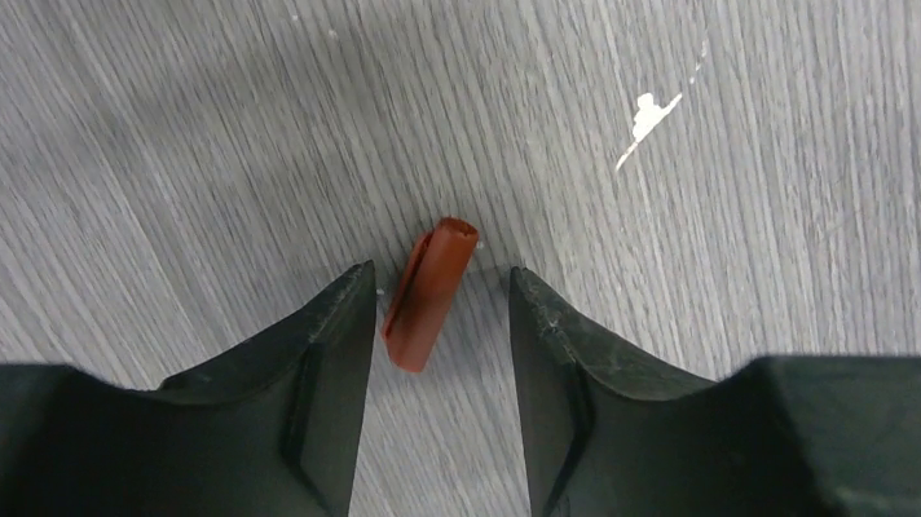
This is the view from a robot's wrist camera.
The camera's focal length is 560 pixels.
Operator: camera to the brown-red marker cap distance pls
Give it in centimeters. A rough figure will do.
Robot: 14 cm.
Operator: Check whether the width of the brown-red marker cap is under 2.5 cm. Return a boolean.
Robot: True
Operator: What's the real length of the brown-red marker cap, longest dimension? Give it in centimeters. A rough figure will do.
Robot: 4 cm.
